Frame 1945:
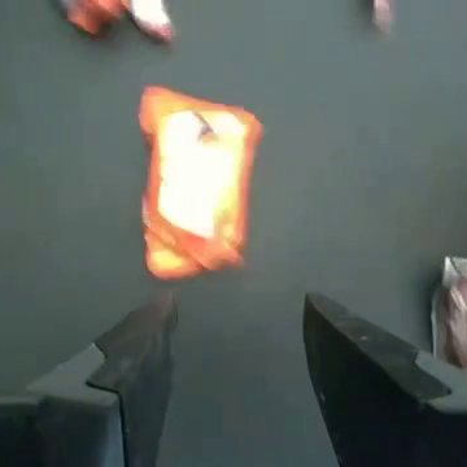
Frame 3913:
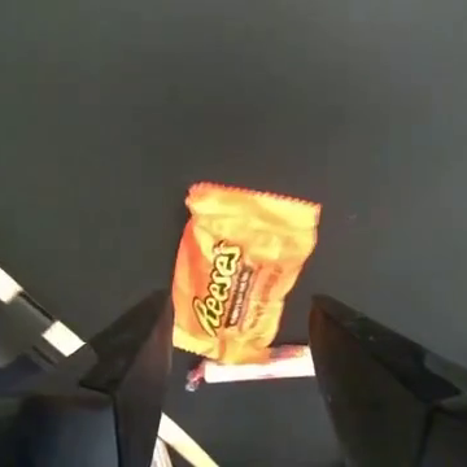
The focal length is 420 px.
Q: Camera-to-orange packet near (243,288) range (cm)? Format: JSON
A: {"answer_cm": 17.6}
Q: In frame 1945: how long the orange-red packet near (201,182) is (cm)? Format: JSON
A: {"answer_cm": 7.7}
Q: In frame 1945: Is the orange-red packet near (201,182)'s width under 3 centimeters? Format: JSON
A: {"answer": false}
